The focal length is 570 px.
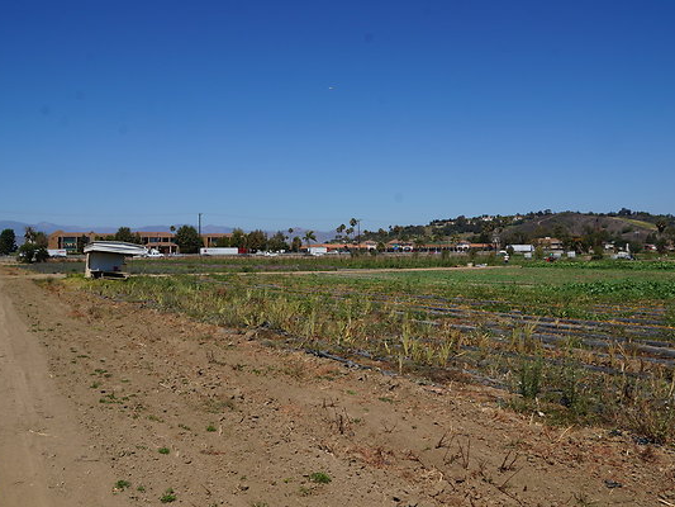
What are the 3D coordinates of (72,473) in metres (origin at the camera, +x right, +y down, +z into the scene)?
(-2.42, 2.01, 5.12)

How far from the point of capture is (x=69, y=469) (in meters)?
5.20

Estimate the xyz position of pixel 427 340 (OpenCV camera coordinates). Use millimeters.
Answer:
(1896, 1834, 11970)

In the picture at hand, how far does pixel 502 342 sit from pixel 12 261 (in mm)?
82180

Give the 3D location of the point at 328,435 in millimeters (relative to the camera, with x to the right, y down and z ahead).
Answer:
(-99, 2020, 6276)

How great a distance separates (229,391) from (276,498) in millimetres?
3536

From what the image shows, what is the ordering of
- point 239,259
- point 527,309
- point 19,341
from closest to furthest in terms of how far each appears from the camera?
point 19,341, point 527,309, point 239,259

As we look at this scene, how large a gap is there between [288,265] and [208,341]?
49.9 meters

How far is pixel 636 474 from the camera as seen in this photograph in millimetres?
5200

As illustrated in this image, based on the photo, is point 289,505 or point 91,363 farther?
point 91,363

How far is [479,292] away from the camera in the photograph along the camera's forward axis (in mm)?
25541

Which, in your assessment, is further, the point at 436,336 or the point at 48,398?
the point at 436,336

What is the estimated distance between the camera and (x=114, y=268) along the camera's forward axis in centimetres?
3127

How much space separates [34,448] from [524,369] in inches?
239

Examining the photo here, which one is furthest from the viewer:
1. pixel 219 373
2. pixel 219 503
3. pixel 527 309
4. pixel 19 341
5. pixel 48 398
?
pixel 527 309

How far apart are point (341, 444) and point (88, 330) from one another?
1012 cm

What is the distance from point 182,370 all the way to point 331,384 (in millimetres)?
2666

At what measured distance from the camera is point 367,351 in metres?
10.7

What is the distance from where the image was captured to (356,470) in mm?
5321

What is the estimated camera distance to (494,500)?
4.71 meters

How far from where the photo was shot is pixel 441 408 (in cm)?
720

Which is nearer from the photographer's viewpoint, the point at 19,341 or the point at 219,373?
the point at 219,373

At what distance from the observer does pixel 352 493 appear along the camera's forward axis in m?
4.84
